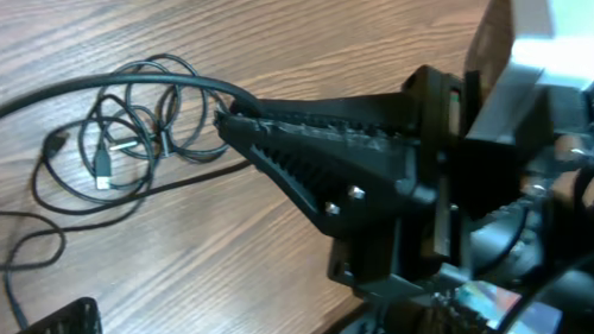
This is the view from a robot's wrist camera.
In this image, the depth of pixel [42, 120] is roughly 36.9 centimeters.
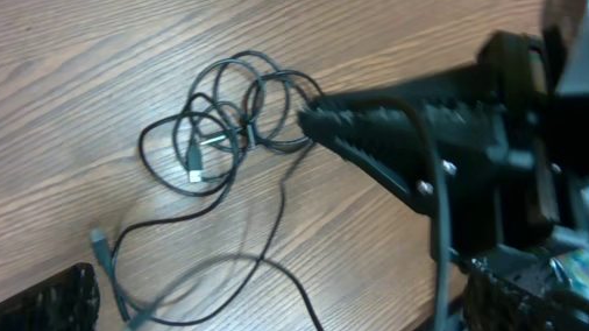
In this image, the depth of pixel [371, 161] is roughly 18.0 centimeters.
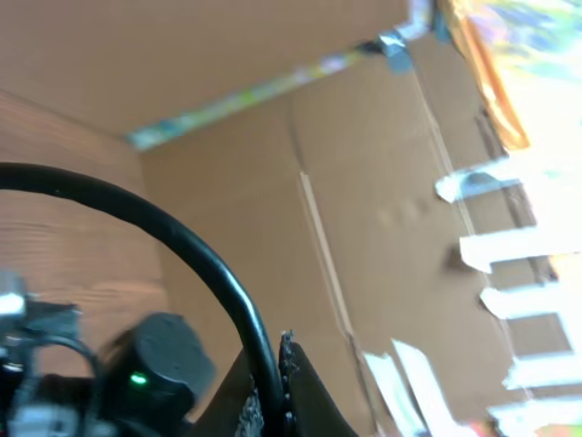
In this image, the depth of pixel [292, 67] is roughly 92.1 centimeters.
